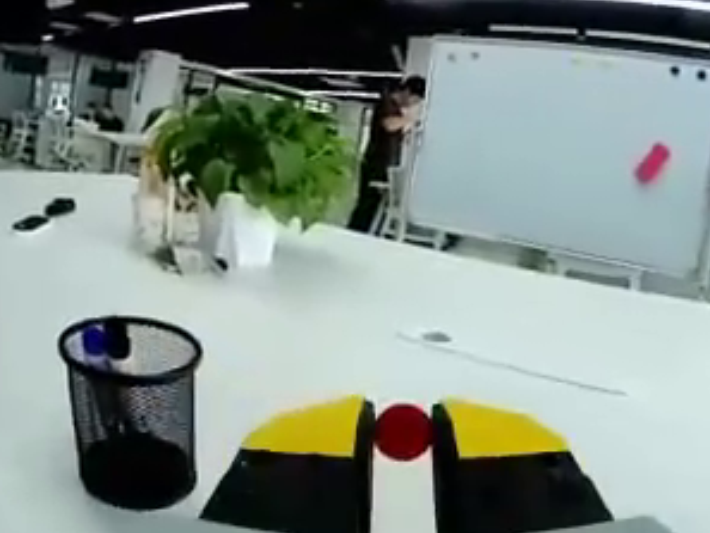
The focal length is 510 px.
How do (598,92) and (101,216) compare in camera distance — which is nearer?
(101,216)

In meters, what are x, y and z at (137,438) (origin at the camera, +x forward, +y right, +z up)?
(0.262, -0.125, -0.104)

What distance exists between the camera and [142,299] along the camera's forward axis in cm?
63.3

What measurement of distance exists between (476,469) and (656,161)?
1.373m

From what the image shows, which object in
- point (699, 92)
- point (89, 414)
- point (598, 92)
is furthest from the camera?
point (598, 92)

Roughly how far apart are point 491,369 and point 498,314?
0.775 feet

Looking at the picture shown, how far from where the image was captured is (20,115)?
4756mm

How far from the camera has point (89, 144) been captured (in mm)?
5287

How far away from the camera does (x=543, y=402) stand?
1.607 feet

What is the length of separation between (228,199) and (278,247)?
0.940 ft

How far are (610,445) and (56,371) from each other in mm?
506

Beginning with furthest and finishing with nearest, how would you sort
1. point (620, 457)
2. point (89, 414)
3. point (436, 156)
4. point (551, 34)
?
point (551, 34)
point (436, 156)
point (620, 457)
point (89, 414)

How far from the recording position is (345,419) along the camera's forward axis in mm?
103

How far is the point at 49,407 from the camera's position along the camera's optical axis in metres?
0.345

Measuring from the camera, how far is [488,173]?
1441 mm

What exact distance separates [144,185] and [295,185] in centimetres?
33.0

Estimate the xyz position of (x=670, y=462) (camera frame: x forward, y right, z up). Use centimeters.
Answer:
(36.3, 27.2, -18.9)

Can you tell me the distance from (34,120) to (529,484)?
6370mm

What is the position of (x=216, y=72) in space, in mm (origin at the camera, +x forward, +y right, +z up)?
(5342, -1627, 2172)

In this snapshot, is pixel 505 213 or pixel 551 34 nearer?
pixel 505 213

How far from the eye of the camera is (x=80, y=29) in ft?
16.367

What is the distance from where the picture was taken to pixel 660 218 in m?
1.185

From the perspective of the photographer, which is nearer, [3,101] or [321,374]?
[321,374]
